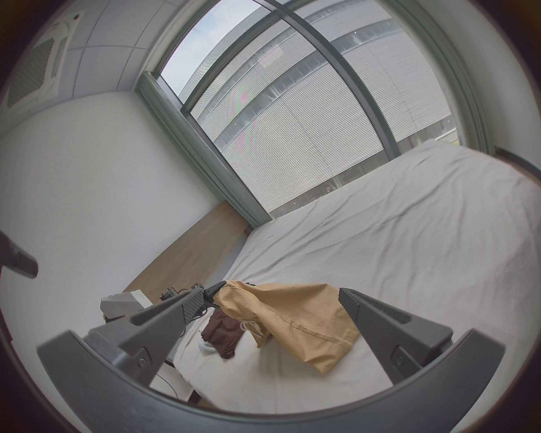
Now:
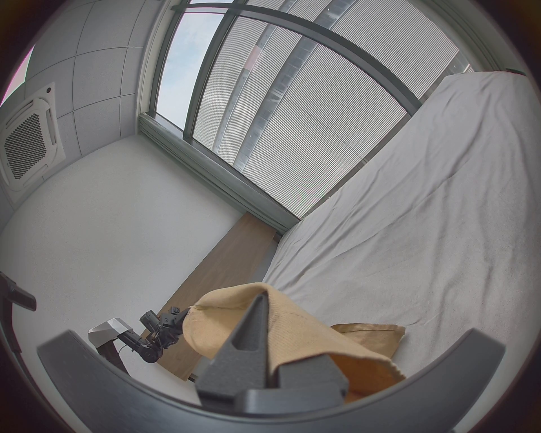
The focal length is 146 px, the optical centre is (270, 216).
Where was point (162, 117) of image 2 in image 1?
[165, 82]
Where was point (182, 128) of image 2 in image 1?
[181, 101]
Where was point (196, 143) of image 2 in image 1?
[192, 120]
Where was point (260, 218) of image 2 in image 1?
[236, 208]
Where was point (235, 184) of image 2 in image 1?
[221, 171]
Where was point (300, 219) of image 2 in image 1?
[272, 218]
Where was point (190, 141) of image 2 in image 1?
[186, 116]
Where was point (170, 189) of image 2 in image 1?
[154, 159]
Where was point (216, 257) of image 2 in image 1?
[191, 237]
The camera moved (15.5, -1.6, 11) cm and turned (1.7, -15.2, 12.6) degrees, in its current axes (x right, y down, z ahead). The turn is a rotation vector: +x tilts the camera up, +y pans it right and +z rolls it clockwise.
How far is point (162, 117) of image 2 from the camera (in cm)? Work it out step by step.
Match in image 1: (165, 82)
Lens distortion: too large to triangulate
Depth by eye ≈ 149.9 cm
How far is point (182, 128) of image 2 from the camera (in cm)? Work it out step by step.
Match in image 1: (181, 101)
Lens distortion: too large to triangulate
Depth by eye ≈ 151.2 cm
